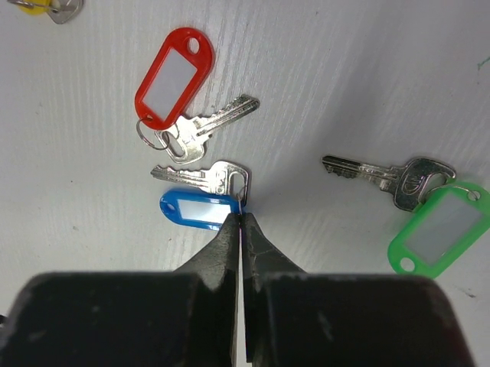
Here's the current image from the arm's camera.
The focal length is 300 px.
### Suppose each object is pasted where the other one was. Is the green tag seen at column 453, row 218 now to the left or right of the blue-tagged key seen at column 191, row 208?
Left.

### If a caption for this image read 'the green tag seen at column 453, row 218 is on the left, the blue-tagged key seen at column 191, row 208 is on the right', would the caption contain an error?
Yes.

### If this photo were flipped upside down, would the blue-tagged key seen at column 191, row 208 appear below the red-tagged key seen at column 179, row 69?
No.

